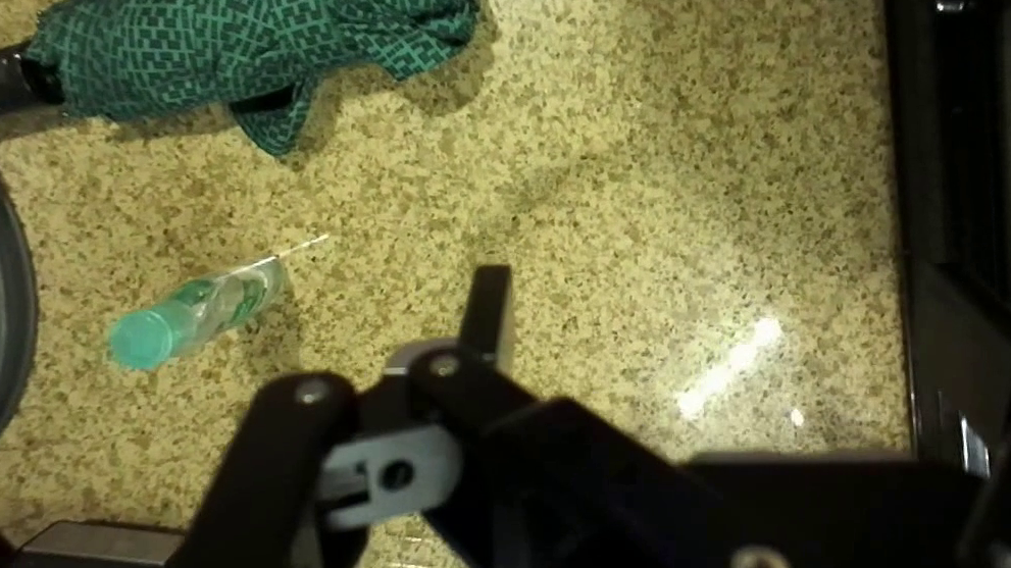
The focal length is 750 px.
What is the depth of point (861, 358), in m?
0.414
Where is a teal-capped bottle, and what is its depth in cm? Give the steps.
Location: (215, 302)
Endpoints: (184, 284), (213, 338)
Size in the image = √((213 - 184)² + (338 - 284)²) = 61 px
Real size ≈ 2.6 cm
Distance = focal length · real size / size in the image = 750 · 2.6 / 61 = 32.0 cm
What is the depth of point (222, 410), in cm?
41.9
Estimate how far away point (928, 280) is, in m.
0.157
